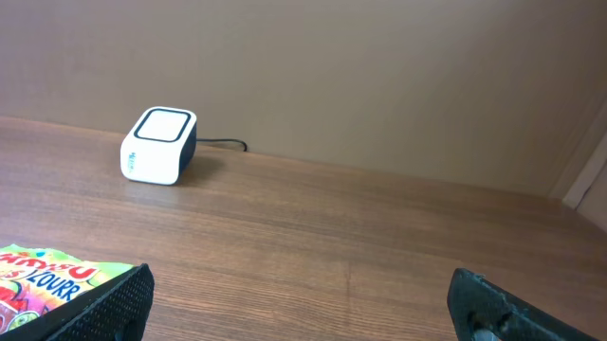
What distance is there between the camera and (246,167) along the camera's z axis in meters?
0.573

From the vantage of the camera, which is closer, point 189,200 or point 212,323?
point 212,323

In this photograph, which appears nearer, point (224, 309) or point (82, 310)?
point (82, 310)

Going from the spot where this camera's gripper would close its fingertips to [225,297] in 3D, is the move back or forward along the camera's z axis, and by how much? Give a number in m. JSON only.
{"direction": "forward", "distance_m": 0.211}

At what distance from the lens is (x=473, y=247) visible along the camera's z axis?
44.7cm

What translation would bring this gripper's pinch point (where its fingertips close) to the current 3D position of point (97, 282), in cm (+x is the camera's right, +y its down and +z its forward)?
(-17.7, 6.4, 17.1)

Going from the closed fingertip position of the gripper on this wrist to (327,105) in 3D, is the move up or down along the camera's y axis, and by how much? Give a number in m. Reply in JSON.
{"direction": "up", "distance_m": 0.158}

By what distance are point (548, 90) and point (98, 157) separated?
2.681 feet

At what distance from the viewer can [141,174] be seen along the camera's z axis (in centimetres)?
46.9

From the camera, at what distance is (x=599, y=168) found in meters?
0.596

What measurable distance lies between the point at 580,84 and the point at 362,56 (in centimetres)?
40.2

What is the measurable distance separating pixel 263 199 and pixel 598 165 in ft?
2.149

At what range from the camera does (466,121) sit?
0.594 meters

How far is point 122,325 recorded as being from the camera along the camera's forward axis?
8.1 cm

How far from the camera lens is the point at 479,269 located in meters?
0.404

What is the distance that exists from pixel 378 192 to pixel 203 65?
399 mm

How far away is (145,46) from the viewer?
560mm

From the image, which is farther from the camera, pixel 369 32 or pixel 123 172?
pixel 369 32

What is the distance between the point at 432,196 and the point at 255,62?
0.414 metres

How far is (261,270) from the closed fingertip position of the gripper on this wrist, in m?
0.267

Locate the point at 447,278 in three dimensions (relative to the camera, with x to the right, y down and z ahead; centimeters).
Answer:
(18.1, 13.6, 37.7)

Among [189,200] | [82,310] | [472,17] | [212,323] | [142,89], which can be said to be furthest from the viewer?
[142,89]

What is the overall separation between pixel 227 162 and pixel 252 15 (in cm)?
26.5

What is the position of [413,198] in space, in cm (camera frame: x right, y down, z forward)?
(20.4, 5.3, 55.8)

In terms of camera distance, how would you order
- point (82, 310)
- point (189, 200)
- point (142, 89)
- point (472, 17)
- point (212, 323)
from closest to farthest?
point (82, 310) < point (212, 323) < point (189, 200) < point (472, 17) < point (142, 89)

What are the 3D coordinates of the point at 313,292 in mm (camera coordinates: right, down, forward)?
(14, 132, 328)

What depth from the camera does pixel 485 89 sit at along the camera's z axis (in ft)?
1.859
